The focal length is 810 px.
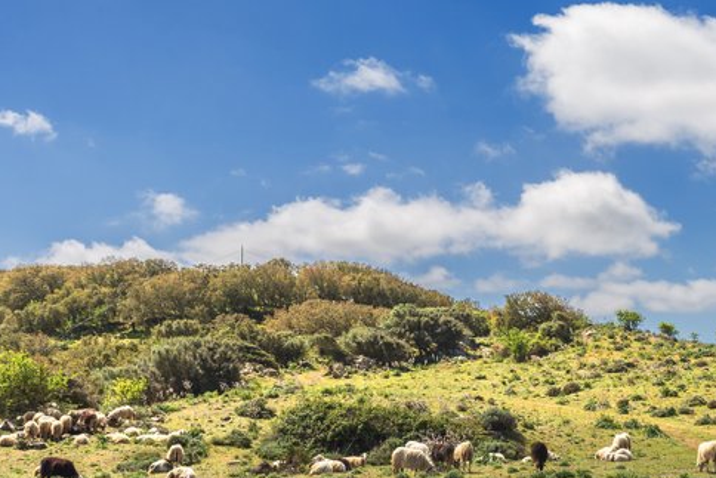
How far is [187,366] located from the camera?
66262 mm

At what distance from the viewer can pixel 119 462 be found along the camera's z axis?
121 ft

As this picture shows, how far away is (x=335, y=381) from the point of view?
6963 cm

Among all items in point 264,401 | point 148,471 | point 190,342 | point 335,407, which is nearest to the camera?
point 148,471

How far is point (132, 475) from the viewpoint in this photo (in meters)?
33.6

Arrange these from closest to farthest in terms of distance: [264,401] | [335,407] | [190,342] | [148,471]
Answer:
[148,471] < [335,407] < [264,401] < [190,342]

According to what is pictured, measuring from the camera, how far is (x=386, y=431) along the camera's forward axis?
3963 cm

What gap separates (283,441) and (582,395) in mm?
25783

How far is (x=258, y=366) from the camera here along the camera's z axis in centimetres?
7571

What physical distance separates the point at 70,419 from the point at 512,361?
142 feet

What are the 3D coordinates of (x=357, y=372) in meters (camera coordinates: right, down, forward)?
(0.00, 12.67, 74.86)

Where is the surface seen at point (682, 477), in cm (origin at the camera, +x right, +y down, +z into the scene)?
(1215, 891, 2869)

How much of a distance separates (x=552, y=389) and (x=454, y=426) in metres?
20.0

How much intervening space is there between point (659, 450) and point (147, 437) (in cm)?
2616

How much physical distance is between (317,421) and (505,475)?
38.3 feet

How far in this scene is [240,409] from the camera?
49515 mm

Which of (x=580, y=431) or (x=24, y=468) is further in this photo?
(x=580, y=431)

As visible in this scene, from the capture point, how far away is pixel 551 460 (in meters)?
35.3

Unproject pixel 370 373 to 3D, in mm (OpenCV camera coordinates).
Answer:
(1230, 12632, 73780)

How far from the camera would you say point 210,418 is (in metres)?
49.4

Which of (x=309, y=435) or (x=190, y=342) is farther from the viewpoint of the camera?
(x=190, y=342)

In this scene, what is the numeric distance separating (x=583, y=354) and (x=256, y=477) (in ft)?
165

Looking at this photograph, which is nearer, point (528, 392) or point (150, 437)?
point (150, 437)
